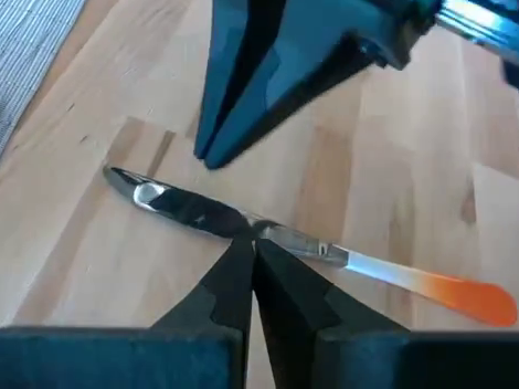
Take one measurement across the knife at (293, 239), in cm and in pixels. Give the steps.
Physical size ≈ 23.4 cm
Opposite edges: (106, 179), (516, 312)
Apparent size = sqrt((516 - 106)^2 + (312 - 179)^2) = 431 px
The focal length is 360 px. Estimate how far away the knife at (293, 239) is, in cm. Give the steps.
Distance from the camera = focal length * physical size / apparent size = 360 * 23.4 / 431 = 19.5 cm
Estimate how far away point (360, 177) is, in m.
0.21
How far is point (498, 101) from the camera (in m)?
0.28
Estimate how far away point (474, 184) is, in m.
0.23
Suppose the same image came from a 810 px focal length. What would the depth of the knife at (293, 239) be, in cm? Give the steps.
Distance from the camera = focal length * physical size / apparent size = 810 * 23.4 / 431 = 44.0 cm
